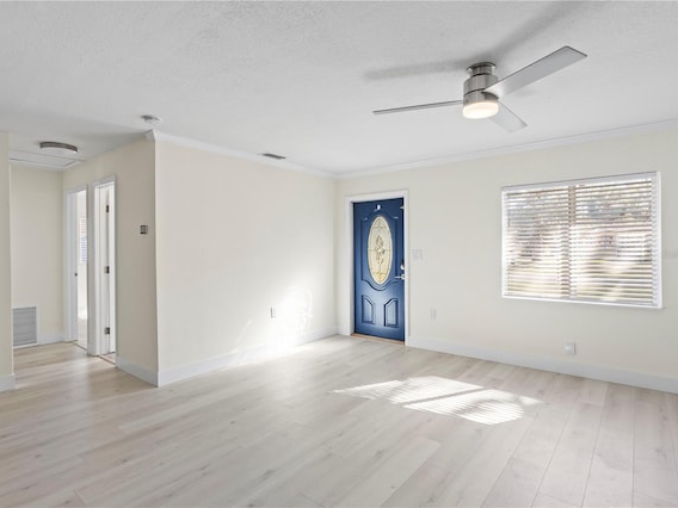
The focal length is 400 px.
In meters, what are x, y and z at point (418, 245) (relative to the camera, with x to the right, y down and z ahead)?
(1.03, -0.12, 5.25)

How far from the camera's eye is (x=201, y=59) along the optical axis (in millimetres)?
2274

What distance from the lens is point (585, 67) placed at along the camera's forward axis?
8.34ft

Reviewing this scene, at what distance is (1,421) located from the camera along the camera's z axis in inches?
116

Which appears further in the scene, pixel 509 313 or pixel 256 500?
pixel 509 313

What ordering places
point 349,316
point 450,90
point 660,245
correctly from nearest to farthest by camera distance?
point 450,90
point 660,245
point 349,316

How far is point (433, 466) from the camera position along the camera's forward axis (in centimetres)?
242

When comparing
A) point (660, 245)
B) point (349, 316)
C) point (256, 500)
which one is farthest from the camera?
point (349, 316)

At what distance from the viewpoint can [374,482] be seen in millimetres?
2258

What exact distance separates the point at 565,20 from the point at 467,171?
9.41ft

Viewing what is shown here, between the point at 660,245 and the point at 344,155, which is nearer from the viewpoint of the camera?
the point at 660,245

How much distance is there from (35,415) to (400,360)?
353 centimetres

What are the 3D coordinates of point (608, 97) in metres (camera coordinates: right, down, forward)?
(2.01, -1.17, 3.04)

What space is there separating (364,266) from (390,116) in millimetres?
2866

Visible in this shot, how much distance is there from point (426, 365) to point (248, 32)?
3739 mm

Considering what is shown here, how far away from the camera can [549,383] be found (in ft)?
12.9

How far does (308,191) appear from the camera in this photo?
18.3ft

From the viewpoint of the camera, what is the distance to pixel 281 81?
103 inches

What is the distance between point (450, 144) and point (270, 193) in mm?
2208

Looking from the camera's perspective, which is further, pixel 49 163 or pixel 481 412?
pixel 49 163

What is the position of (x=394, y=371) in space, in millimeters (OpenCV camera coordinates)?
(590, 1262, 4281)

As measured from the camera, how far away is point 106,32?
77.7 inches

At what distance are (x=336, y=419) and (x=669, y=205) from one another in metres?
3.51
